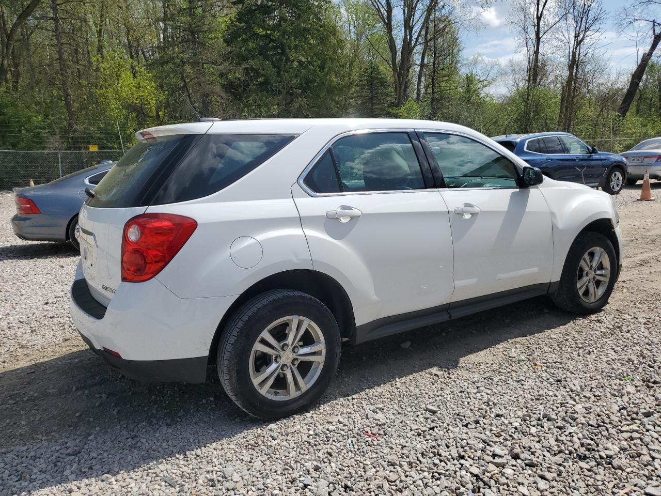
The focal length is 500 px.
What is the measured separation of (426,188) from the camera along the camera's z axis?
3.56 metres

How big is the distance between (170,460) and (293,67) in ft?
82.8

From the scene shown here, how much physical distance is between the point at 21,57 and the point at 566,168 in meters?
25.0

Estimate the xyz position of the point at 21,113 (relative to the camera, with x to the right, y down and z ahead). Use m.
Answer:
(-13.06, -5.67, 21.00)

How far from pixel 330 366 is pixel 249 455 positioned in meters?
0.71

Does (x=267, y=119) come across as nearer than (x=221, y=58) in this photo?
Yes

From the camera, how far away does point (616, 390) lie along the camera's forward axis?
10.5 feet

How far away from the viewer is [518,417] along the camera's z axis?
2943 millimetres

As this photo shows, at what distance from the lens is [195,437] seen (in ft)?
9.37

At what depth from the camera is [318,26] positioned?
2652cm

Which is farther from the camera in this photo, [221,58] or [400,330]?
[221,58]

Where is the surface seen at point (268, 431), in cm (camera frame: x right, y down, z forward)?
(-36, 107, 289)

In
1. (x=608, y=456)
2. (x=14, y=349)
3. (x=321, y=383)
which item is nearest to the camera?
(x=608, y=456)

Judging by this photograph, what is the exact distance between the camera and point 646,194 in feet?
42.3

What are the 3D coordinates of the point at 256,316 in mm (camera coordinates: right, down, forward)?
(-410, 379, 2748)

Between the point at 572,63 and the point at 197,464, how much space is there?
98.6 feet

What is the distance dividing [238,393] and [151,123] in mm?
25481

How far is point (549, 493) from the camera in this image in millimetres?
2318

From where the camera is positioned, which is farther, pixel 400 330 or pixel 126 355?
pixel 400 330

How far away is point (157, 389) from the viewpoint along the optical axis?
342cm

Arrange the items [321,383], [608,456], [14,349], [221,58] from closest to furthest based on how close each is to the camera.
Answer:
[608,456], [321,383], [14,349], [221,58]

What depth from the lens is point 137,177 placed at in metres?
2.91

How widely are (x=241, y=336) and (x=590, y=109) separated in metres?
31.1
